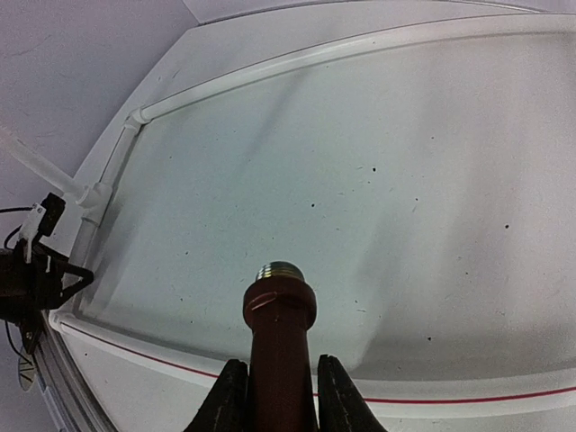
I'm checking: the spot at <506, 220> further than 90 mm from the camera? Yes.
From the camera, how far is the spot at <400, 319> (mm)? Close to 208 mm.
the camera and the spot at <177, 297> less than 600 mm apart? Yes.
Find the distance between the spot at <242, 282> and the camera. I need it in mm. It's roughly 281 mm from the lens.
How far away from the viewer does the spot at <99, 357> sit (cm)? I'd say 32.1 cm.
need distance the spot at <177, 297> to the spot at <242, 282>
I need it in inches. Looks like 3.2 in.
